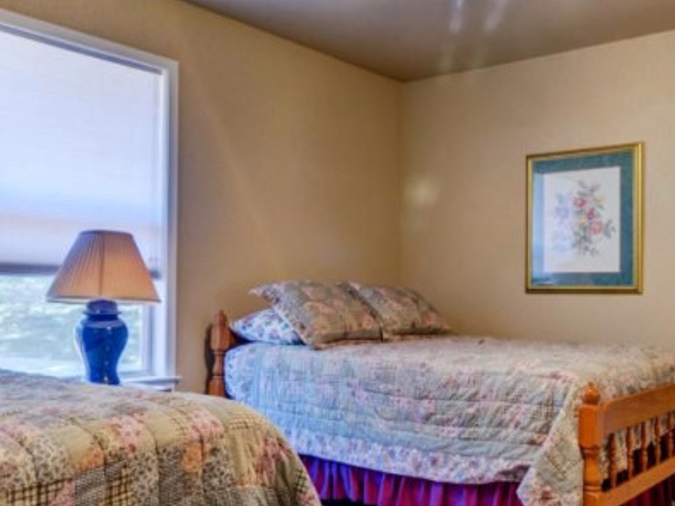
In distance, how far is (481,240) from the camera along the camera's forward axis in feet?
14.6

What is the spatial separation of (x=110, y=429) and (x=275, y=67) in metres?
3.11

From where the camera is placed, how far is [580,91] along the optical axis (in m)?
4.04

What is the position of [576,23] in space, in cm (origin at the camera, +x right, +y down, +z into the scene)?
(119, -113, 365)

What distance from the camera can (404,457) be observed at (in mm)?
2849

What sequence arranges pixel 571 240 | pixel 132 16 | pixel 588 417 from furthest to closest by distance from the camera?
1. pixel 571 240
2. pixel 132 16
3. pixel 588 417

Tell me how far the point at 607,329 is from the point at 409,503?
1642mm

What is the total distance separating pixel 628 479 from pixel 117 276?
2037 mm

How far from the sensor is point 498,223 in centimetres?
436

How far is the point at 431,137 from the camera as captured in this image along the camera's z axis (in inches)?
186

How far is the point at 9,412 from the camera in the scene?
4.16ft

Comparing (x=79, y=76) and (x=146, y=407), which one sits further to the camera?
(x=79, y=76)

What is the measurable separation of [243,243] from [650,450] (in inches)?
85.0

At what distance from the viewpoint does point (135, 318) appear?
3.44m

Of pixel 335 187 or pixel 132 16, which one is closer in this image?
pixel 132 16

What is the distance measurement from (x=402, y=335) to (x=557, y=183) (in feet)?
4.09

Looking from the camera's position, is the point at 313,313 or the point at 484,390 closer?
the point at 484,390

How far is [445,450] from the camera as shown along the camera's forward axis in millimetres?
2728

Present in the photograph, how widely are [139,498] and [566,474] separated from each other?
1.62 meters

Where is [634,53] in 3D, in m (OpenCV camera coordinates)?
(1.57, -1.05, 3.85)

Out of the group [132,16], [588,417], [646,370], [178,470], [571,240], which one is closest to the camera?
[178,470]

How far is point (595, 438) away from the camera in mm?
2390

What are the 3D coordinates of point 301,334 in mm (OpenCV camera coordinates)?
(-154, 369, 3377)
